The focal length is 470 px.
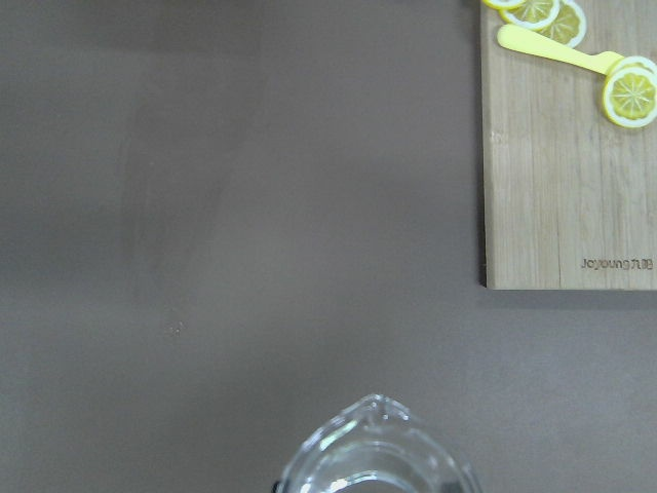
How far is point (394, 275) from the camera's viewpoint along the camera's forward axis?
45.0 centimetres

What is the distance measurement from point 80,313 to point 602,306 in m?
0.49

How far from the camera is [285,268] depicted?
444 mm

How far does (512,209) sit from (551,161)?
0.06m

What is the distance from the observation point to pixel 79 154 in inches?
17.34

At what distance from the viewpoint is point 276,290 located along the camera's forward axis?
17.38 inches

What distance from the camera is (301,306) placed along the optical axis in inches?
17.39

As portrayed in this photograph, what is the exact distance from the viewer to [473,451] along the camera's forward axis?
1.444 feet

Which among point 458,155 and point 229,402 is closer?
point 229,402

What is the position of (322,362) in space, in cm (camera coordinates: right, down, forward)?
(-0.6, 10.8, 43.8)

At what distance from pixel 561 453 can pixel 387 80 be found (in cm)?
39.3

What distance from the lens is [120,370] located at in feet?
1.40

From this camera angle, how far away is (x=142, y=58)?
45.3 centimetres

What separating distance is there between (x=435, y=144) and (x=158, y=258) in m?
0.28

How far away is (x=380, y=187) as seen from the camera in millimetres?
457

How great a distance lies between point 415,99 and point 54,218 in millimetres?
358

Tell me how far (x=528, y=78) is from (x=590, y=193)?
126mm

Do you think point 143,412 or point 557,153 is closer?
point 143,412

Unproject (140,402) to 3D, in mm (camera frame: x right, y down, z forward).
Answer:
(-169, 140, 424)

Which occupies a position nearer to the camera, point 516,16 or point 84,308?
point 84,308

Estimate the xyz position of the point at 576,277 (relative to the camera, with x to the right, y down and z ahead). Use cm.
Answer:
(23.1, 3.1, 44.5)
